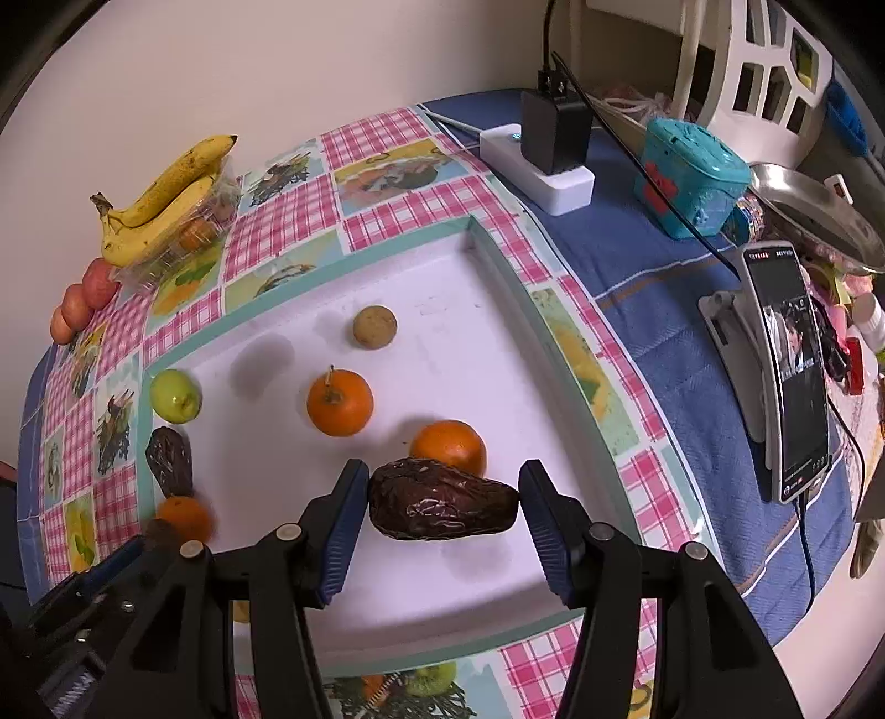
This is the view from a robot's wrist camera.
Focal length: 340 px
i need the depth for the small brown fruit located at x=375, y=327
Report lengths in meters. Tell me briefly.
In camera coordinates, the small brown fruit located at x=375, y=327 has a depth of 0.186 meters.
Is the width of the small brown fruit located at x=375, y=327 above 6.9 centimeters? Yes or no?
no
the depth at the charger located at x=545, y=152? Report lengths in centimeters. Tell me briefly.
Seen from the camera, the charger located at x=545, y=152 lies at a depth of 20.3 centimeters.
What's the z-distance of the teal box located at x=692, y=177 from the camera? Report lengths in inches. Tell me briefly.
The teal box located at x=692, y=177 appears at a camera distance of 6.4 inches.
